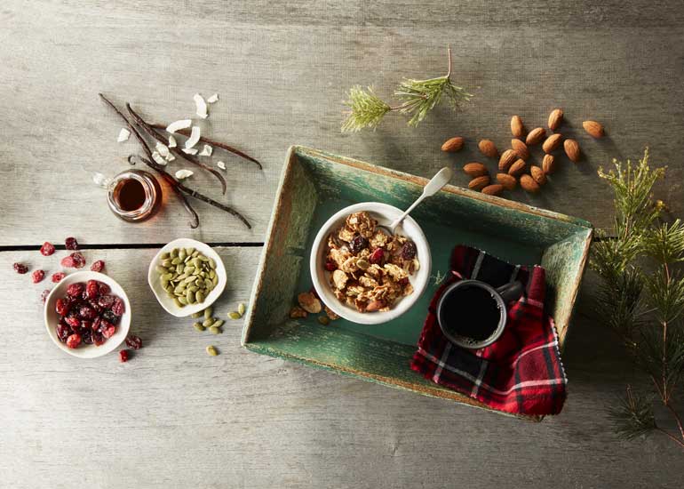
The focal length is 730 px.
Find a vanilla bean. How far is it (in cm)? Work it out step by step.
Pixel: (216, 144)
Edge pixels: (150, 124), (263, 167)
Span in pixels = √((263 − 150)² + (167 − 124)²) = 121 px
Physical span ≈ 12.9 cm
Distance = focal length × physical span ÷ span in pixels = 730 × 12.9 ÷ 121 = 77.8 cm
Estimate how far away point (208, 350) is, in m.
0.77
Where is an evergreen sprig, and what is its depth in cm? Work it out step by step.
Pixel: (408, 98)
Edge pixels: (347, 114), (462, 87)
Span in pixels = √((462 − 347)² + (114 − 87)²) = 118 px
Physical span ≈ 12.0 cm
Distance = focal length × physical span ÷ span in pixels = 730 × 12.0 ÷ 118 = 74.2 cm
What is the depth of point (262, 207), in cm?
77.6
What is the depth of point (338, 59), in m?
0.78
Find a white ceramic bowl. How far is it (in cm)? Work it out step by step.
Pixel: (384, 220)
Edge pixels: (318, 292), (424, 234)
Span in pixels = √((424 − 318)² + (292 − 234)²) = 121 px
Physical span ≈ 11.1 cm
Distance = focal length × physical span ÷ span in pixels = 730 × 11.1 ÷ 121 = 67.0 cm
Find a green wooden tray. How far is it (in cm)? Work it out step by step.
Pixel: (442, 231)
Edge pixels: (256, 282), (589, 236)
Span in pixels = √((589 − 256)² + (282 − 236)²) = 336 px
Physical span ≈ 32.7 cm
Distance = focal length × physical span ÷ span in pixels = 730 × 32.7 ÷ 336 = 71.0 cm
